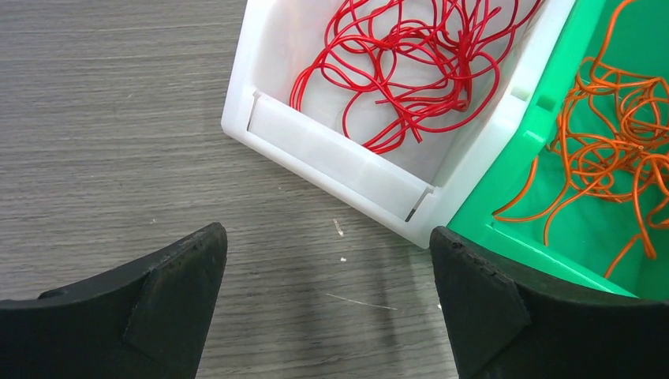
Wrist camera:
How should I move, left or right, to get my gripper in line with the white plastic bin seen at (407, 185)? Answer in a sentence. Relative to the gripper, the white plastic bin is on the right.
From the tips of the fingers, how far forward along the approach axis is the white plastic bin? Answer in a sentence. Looking down the gripper's axis, the fingertips are behind the white plastic bin by 1.7 cm.
